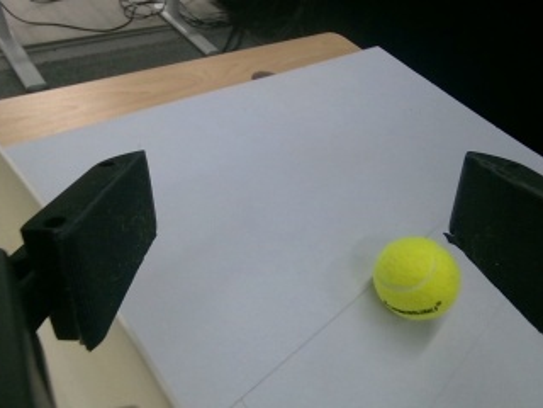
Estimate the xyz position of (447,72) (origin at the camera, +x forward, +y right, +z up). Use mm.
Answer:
(1204, 584, 437)

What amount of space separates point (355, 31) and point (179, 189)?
1.412 m

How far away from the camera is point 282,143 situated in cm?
42.4

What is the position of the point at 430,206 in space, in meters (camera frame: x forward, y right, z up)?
(0.414, 0.181, -0.003)

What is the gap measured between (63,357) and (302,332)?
0.161 m

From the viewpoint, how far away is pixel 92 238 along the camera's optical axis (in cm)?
7.3

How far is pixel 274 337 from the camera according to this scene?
10.79 inches

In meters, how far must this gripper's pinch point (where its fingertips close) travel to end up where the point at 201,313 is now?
0.196

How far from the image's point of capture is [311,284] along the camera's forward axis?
0.311m

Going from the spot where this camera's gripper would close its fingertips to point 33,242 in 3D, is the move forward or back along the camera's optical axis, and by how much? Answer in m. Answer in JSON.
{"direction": "back", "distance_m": 0.042}

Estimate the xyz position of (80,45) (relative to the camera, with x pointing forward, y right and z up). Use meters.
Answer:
(1.680, -0.865, 0.720)

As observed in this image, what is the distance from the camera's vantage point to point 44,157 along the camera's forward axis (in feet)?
1.117

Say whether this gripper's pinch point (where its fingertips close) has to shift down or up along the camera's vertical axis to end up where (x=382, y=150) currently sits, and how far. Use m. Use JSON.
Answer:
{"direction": "up", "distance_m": 0.063}

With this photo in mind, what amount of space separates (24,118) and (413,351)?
0.446 meters

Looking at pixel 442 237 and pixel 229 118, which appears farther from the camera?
pixel 229 118

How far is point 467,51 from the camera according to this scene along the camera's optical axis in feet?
3.701

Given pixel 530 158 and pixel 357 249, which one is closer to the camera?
pixel 357 249

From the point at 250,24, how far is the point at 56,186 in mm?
1882

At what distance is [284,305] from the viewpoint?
0.962ft

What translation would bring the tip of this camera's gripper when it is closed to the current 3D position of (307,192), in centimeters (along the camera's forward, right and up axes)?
(27.4, 3.1, 0.7)

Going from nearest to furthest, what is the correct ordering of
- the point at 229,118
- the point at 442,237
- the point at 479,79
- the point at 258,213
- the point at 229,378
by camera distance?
1. the point at 229,378
2. the point at 258,213
3. the point at 442,237
4. the point at 229,118
5. the point at 479,79

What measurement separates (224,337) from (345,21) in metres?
1.554

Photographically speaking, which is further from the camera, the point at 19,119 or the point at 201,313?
the point at 19,119

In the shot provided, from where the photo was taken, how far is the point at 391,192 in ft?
1.354

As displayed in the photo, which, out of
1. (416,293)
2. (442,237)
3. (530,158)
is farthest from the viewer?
(530,158)

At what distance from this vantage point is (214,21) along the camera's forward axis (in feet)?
6.820

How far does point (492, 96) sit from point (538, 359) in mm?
991
